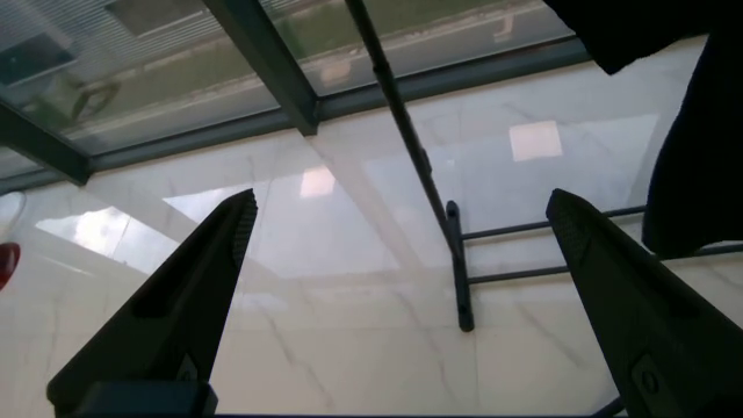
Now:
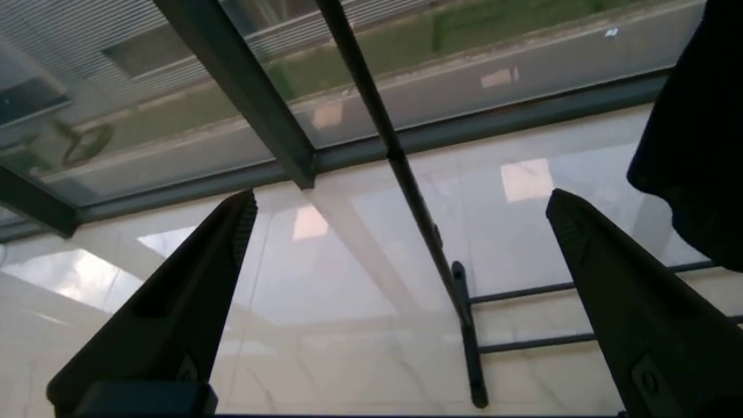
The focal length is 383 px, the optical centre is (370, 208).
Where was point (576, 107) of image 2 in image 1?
[577, 52]
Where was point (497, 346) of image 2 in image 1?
[486, 277]
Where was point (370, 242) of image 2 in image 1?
[370, 185]
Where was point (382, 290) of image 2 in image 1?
[380, 229]
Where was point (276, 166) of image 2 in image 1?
[281, 114]
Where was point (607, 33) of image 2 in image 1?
out of view
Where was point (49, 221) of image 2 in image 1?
[65, 170]
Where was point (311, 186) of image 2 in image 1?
[314, 133]
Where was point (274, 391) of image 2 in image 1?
[278, 320]
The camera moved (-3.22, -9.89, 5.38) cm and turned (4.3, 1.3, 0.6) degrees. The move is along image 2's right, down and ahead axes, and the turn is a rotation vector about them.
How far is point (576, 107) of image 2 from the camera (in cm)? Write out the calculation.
Match in image 1: (577, 52)
Lens distortion: small
Corrected for the turn = (577, 52) rotated by (-4.3, -1.3, -0.6) degrees = (559, 84)
Parallax in y = 84 - 107 = -23 px
Pixels from centre = 84 - 208 = -124 px
Depth = (focal length × move down - pixels from centre × move ahead) / parallax = (383 × (-9.89) - (-124) × 5.38) / (-23) = (-3787.87 - (-667.12)) / (-23) = -3120.75 / (-23) = 135.7 cm
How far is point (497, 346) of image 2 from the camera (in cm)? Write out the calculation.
Match in image 1: (486, 277)
Lens distortion: small
Corrected for the turn = (486, 277) rotated by (-4.3, -1.3, -0.6) degrees = (479, 305)
Parallax in y = 305 - 346 = -41 px
Pixels from centre = 305 - 208 = 97 px
Depth = (focal length × move down - pixels from centre × move ahead) / parallax = (383 × (-9.89) - 97 × 5.38) / (-41) = (-3787.87 - 521.86) / (-41) = -4309.73 / (-41) = 105.1 cm
